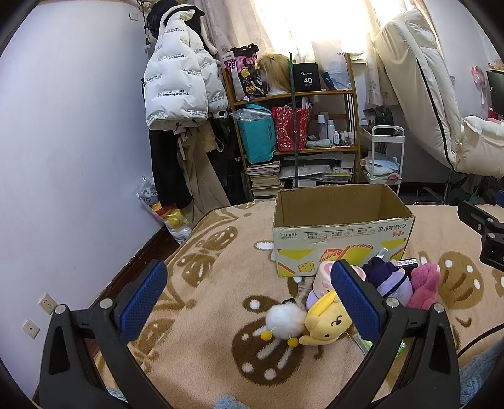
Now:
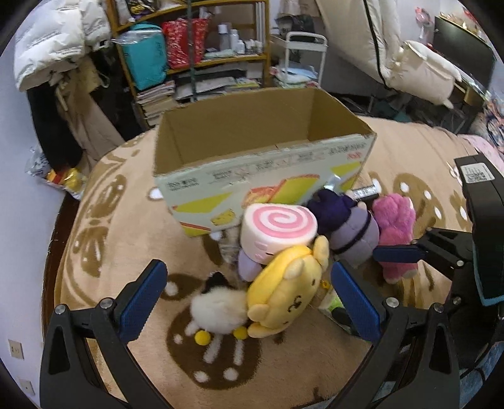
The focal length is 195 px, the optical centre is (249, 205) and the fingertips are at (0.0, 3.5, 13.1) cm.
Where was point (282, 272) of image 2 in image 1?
[333, 297]
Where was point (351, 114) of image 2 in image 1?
[401, 203]
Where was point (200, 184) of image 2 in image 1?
[298, 238]
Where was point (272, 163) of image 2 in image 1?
[341, 233]
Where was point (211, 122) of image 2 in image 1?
[310, 204]
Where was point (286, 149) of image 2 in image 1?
[350, 225]
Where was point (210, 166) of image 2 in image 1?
[306, 228]
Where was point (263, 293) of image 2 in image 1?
[318, 309]
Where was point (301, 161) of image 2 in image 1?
[359, 234]
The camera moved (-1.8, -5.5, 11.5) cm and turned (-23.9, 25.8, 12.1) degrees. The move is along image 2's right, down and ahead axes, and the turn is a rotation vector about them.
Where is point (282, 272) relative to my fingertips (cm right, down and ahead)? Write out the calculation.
In image 1: (333, 297)
Lens distortion: too large to triangulate
Depth by eye ≈ 15.6 cm
Right of the camera ≈ 2.8 cm
Down from the camera ≈ 5.7 cm
From the fingertips = (right, down, depth) - fingertips = (2.8, 5.7, 15.6) - (0.0, 3.5, 13.1) = (2.8, 2.2, 2.5) cm
Would closing now pinch that exact spot? no
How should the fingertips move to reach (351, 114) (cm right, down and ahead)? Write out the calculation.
In image 1: (401, 203)
Lens distortion: too large to triangulate
Depth by eye ≈ 21.3 cm
Right of the camera ≈ 13.6 cm
Down from the camera ≈ -12.0 cm
From the fingertips = (right, down, depth) - fingertips = (13.6, -12.0, 21.3) - (0.0, 3.5, 13.1) = (13.6, -15.5, 8.2) cm
Would closing now pinch that exact spot? no
